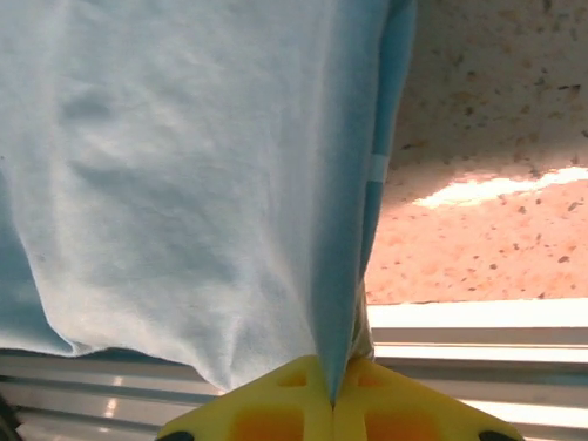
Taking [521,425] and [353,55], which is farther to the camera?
[521,425]

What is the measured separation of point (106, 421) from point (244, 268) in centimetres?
20.7

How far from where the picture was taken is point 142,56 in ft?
0.51

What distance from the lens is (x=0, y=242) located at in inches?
9.21

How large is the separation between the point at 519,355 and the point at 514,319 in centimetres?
1.7

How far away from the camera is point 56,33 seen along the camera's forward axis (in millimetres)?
166

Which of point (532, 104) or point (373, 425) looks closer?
point (373, 425)

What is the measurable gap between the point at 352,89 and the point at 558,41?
0.171ft

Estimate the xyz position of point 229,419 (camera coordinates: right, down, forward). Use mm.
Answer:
(-9, 29, 69)

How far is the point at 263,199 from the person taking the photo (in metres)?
0.16

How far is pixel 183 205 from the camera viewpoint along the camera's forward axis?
0.18 meters

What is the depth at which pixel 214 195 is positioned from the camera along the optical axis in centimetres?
16.9

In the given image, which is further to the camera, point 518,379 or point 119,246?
point 119,246

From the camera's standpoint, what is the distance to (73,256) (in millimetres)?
207

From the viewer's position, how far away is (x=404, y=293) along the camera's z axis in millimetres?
162

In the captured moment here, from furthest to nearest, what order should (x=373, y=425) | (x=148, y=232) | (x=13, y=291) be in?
1. (x=13, y=291)
2. (x=148, y=232)
3. (x=373, y=425)

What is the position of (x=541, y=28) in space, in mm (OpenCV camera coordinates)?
(61, -47, 108)

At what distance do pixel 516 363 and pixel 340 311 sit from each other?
10.6 cm

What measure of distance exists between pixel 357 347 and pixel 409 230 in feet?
0.22

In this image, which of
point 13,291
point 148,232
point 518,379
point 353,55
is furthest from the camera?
point 13,291

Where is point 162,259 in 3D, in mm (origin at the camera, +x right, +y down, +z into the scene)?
(-53, 16, 190)

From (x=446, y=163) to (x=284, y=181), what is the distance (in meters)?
0.05

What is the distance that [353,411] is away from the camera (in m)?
0.07
